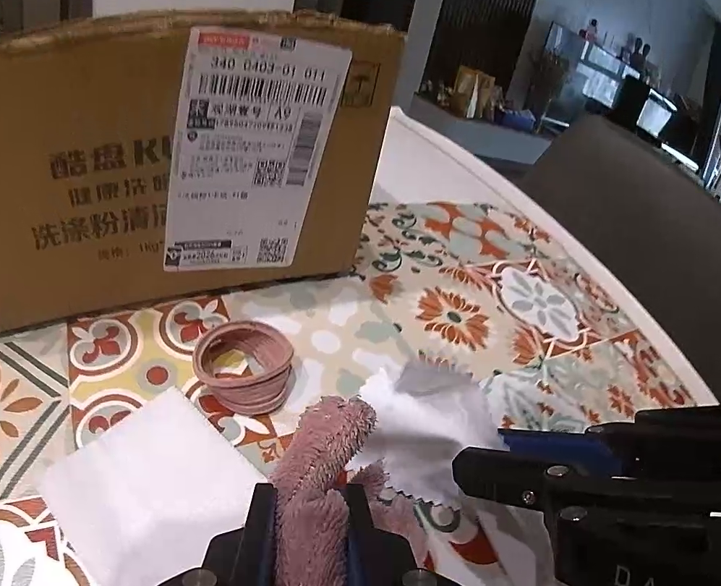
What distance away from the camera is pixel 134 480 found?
0.148 m

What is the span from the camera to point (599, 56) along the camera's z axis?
2593 millimetres

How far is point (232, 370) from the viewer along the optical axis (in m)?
0.208

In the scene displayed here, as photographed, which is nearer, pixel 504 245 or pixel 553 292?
pixel 553 292

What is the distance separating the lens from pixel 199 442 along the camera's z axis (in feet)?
0.553

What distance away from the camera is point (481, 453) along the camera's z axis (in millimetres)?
147

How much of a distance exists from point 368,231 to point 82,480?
25.8 centimetres

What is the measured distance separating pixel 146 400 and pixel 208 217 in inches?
3.69

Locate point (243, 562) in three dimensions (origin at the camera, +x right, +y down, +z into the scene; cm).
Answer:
(-2.3, 5.4, 7.5)

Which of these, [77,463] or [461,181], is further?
[461,181]

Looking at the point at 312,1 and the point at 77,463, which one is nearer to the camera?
the point at 77,463

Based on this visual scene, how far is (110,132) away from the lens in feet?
0.520

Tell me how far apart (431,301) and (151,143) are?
192mm

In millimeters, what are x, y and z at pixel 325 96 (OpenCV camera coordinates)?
(-14, -94, 196)

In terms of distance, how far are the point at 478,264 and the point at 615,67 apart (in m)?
3.505

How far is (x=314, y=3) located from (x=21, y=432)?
375.2cm

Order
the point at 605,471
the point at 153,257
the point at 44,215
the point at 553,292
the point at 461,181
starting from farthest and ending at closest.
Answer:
1. the point at 461,181
2. the point at 553,292
3. the point at 153,257
4. the point at 44,215
5. the point at 605,471

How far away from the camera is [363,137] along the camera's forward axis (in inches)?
8.69

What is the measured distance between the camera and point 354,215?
25.3 centimetres

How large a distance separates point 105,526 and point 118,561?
0.57 inches

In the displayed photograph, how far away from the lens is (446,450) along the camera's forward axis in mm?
170

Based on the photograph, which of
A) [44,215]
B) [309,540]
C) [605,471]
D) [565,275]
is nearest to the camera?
[309,540]

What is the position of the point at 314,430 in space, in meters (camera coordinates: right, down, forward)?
(-0.014, 0.041, 0.130)
